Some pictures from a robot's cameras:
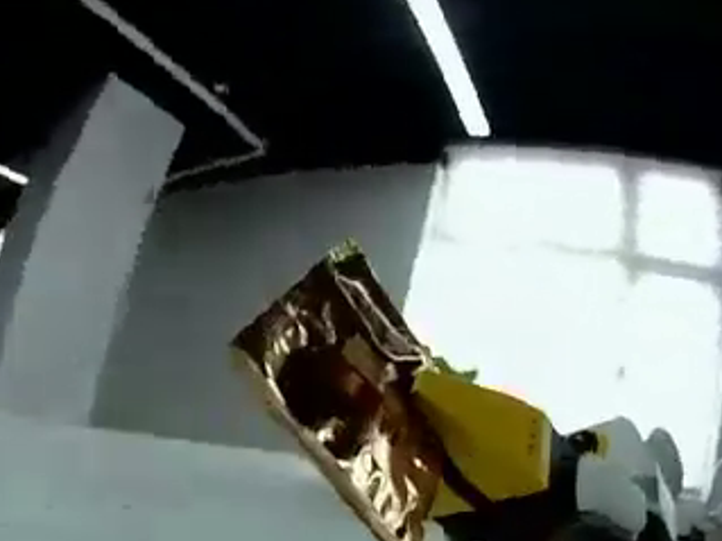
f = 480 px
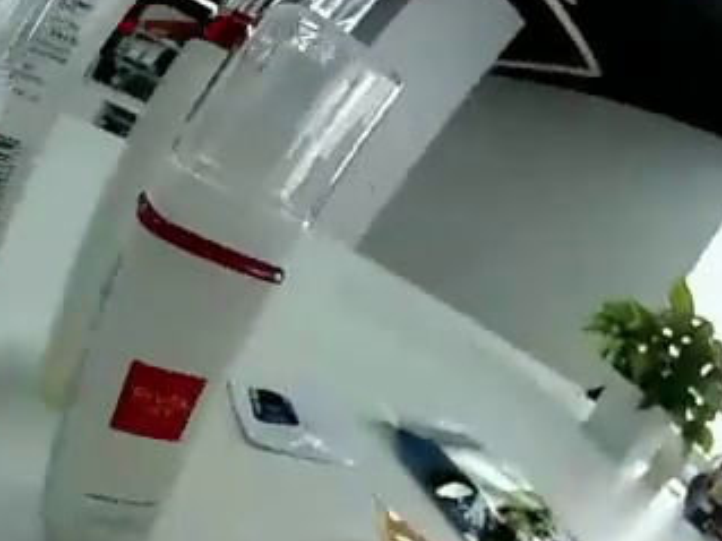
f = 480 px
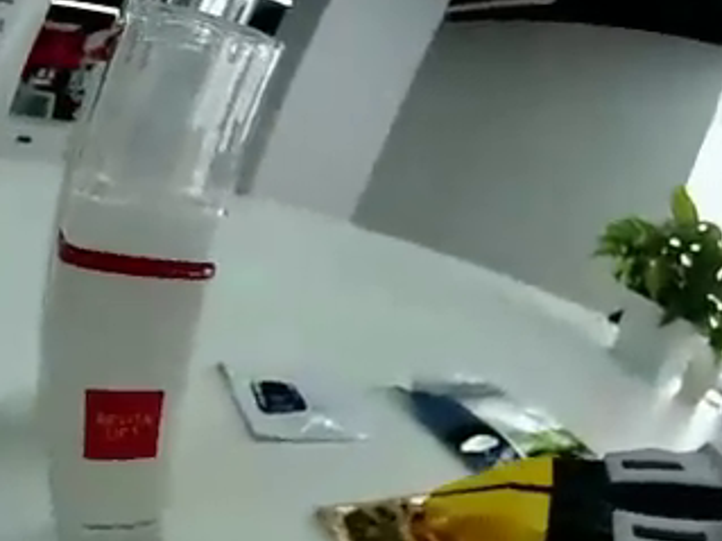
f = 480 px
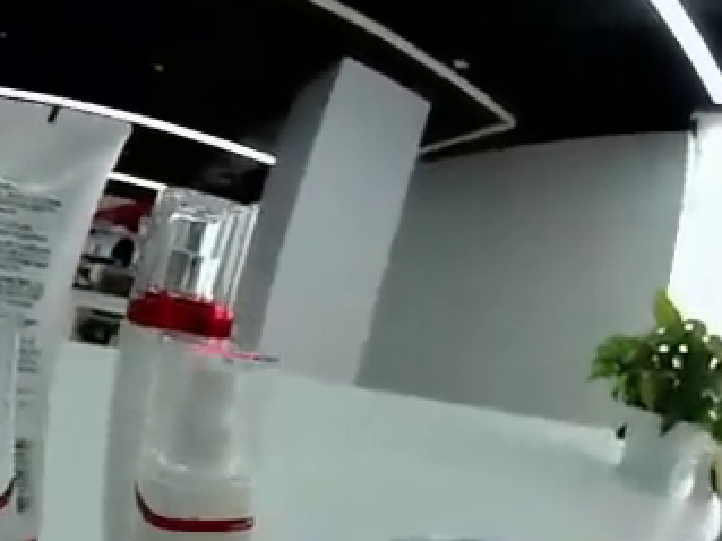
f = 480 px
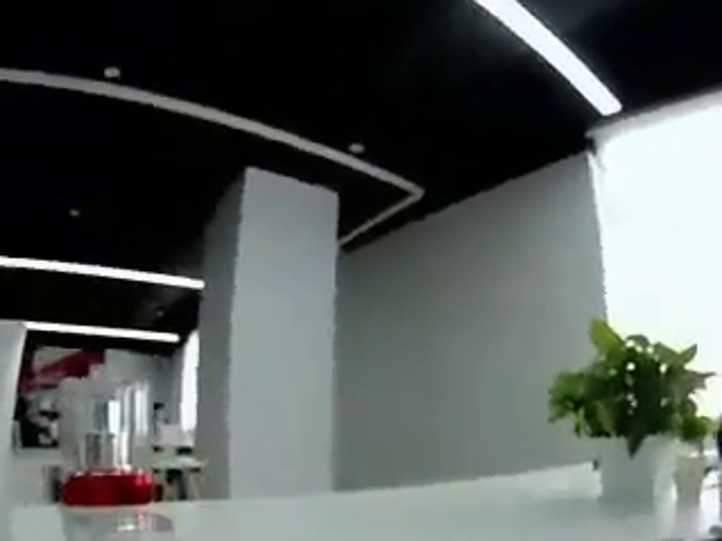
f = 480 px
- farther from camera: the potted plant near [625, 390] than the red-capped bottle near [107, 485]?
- Yes.
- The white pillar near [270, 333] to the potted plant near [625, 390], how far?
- About 7.4 ft.
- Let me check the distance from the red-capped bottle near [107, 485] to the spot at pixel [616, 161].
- About 9.6 ft.
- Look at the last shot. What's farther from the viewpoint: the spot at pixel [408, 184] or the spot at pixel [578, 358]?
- The spot at pixel [408, 184].
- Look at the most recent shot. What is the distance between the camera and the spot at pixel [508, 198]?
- About 10.0 ft.
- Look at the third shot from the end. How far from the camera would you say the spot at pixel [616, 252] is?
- About 3.0 ft.
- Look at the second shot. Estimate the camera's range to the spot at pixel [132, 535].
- About 0.3 ft.
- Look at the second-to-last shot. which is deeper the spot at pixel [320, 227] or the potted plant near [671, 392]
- The spot at pixel [320, 227].
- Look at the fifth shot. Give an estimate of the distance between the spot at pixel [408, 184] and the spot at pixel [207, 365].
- About 6.1 ft.
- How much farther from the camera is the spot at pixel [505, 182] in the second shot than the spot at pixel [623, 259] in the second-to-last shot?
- 2.5 ft.
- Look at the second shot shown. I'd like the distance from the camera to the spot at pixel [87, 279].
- About 0.4 ft.
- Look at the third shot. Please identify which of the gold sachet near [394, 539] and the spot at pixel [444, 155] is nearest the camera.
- The gold sachet near [394, 539].
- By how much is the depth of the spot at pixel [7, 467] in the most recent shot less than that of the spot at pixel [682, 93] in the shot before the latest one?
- 7.2 ft.
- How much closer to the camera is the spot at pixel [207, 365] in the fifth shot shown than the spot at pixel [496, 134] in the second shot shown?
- 1.8 ft.
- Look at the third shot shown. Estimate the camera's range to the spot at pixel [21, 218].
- About 1.2 ft.
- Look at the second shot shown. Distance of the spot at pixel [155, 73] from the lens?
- About 11.7 ft.
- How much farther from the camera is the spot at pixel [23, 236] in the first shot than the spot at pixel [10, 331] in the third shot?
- 6.8 ft.
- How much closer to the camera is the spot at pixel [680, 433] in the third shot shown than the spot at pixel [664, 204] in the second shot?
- 6.2 ft.
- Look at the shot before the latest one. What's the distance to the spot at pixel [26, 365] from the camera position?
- About 0.4 ft.
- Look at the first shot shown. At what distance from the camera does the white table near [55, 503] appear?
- About 1.2 ft.
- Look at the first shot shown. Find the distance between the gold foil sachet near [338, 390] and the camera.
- About 0.4 ft.
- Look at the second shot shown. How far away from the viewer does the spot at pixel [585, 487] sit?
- About 1.3 ft.
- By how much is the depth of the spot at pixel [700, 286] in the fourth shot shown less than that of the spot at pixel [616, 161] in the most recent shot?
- 1.6 ft.
